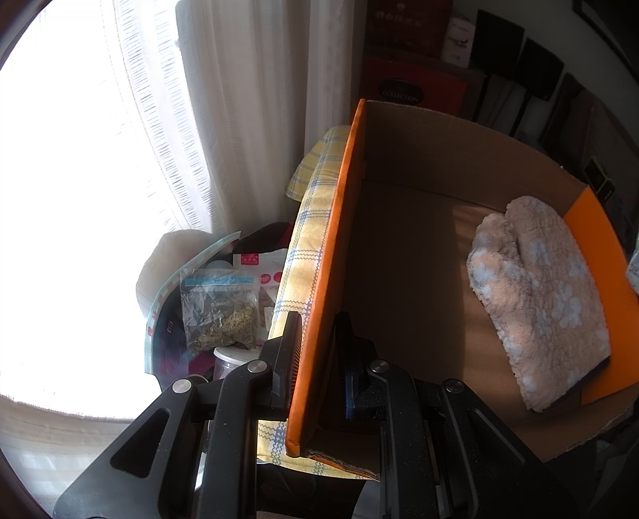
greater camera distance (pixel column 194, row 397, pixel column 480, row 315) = pixel column 480, row 315
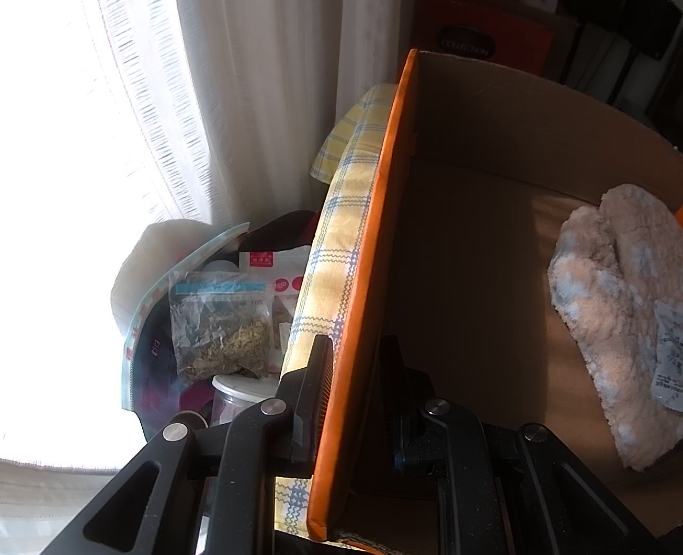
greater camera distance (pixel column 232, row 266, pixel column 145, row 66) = pixel column 232, row 266
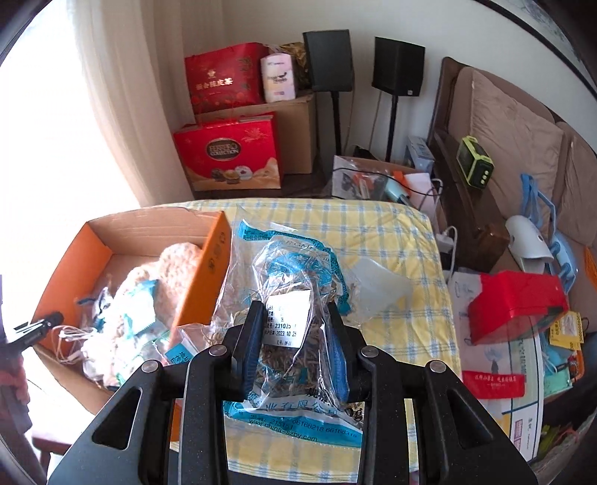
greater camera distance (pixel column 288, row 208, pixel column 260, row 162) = pixel column 260, row 162
